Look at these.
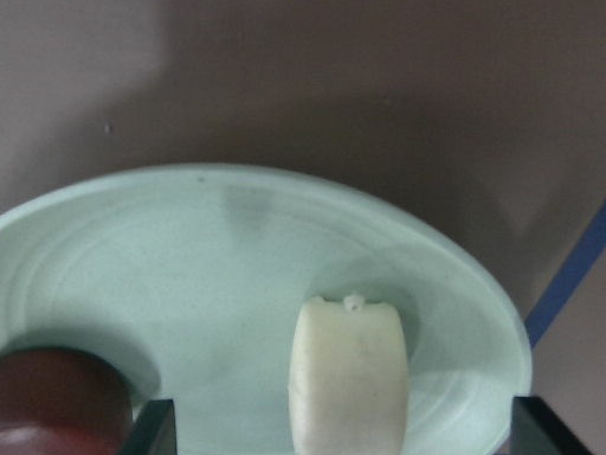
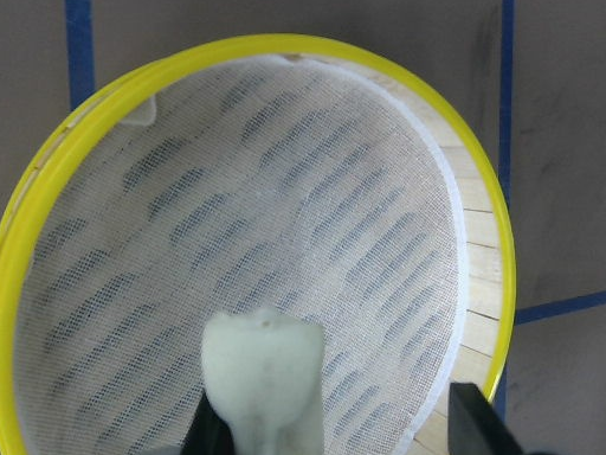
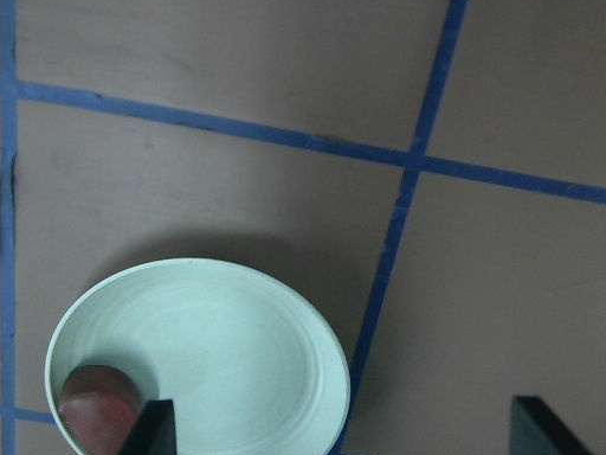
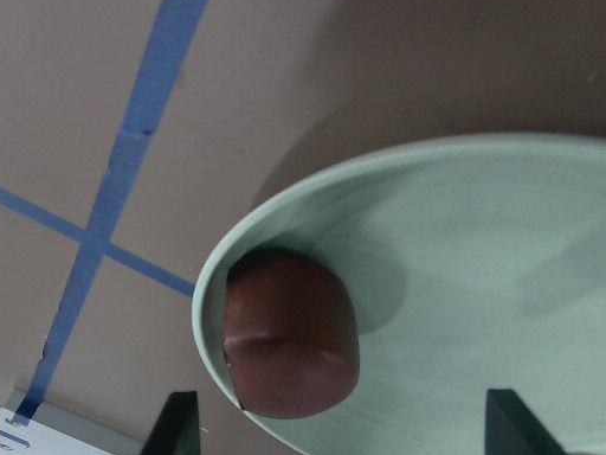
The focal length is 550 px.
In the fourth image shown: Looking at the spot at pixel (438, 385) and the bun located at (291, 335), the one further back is the spot at pixel (438, 385).
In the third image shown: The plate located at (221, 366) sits 38.4 centimeters from the camera.
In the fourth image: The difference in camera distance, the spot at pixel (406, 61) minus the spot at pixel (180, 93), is -2.2 centimeters.
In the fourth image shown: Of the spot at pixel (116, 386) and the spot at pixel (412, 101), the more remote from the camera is the spot at pixel (116, 386).
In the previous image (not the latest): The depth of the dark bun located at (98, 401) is 34.9 centimeters.
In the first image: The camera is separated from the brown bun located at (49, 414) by 17.7 centimeters.
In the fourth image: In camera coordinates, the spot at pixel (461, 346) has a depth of 19.9 centimeters.
